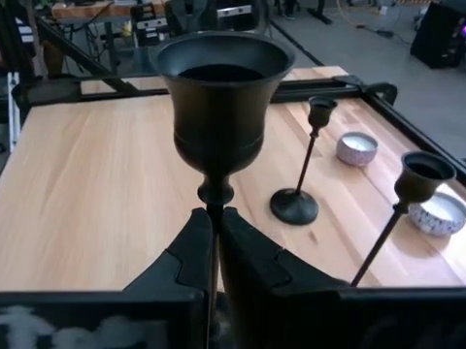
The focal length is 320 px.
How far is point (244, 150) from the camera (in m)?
0.088
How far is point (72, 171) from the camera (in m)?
0.306
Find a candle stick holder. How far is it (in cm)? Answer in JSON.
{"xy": [294, 207], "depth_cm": 44.6}
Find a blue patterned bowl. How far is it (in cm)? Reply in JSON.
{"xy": [439, 214], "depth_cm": 40.4}
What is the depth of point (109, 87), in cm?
63.5
